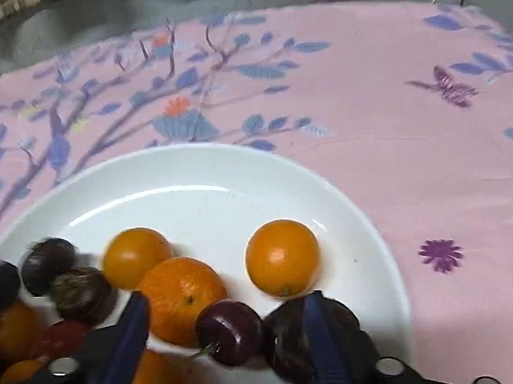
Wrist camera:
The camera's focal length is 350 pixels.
1. Where in the image do you see a dark red cherry, and how far from the camera (in inches)?
[230, 332], 5.1 in
2. Give me the range from the camera to the white plate seen at [204, 175]. (in inches)
around 9.0 in
